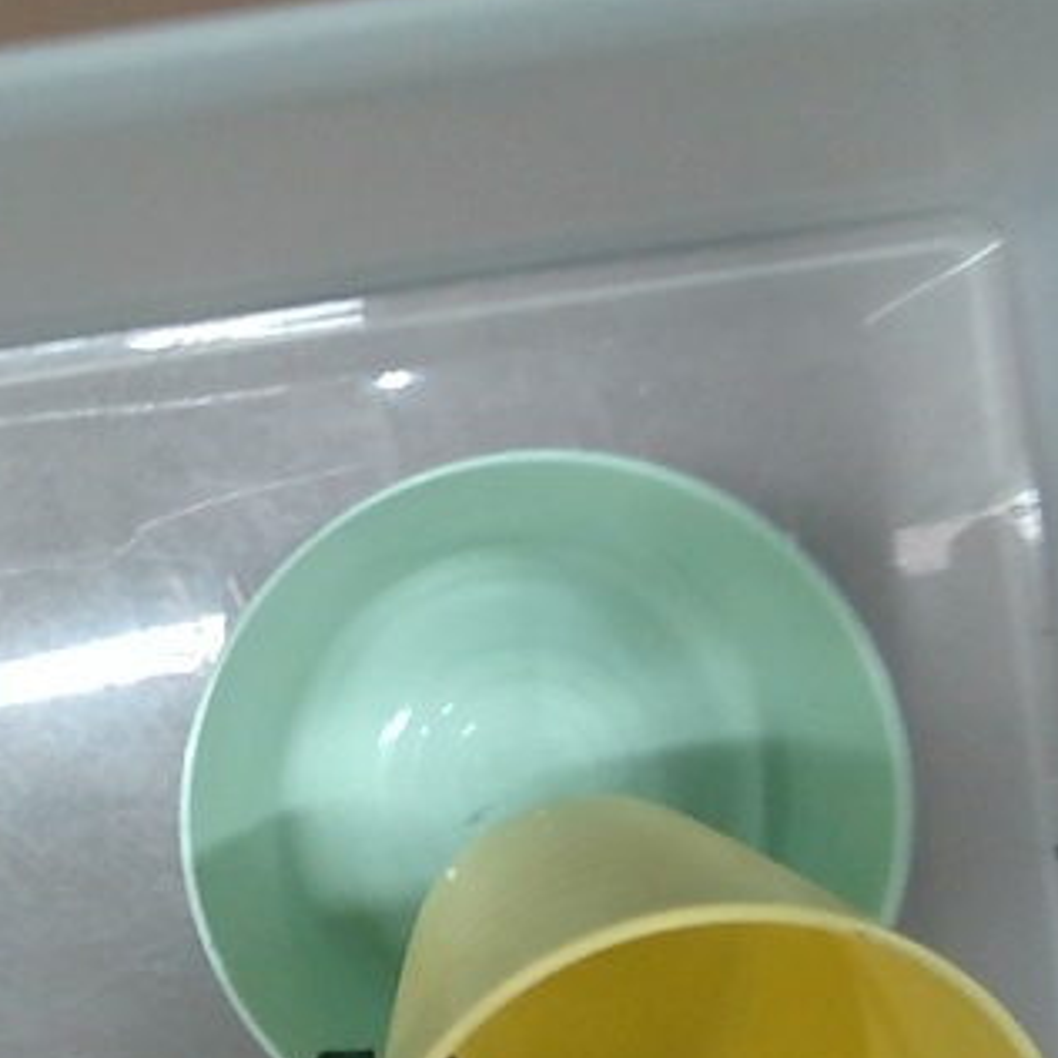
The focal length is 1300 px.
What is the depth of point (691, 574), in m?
0.241
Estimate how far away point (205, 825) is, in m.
0.235
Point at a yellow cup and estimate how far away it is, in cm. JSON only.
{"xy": [694, 1046], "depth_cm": 21.5}
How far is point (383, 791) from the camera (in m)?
0.258
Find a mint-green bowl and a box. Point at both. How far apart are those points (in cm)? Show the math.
Mint-green bowl: at (523, 627), depth: about 25.7 cm
Box: at (1029, 242), depth: about 24.8 cm
Difference in the image plane: about 12.2 cm
Depth difference = 25.7 - 24.8 = 0.9 cm
Straight-line distance = sqrt(difference in the image plane^2 + depth difference^2) = sqrt(12.2^2 + 0.9^2) = 12.2 cm
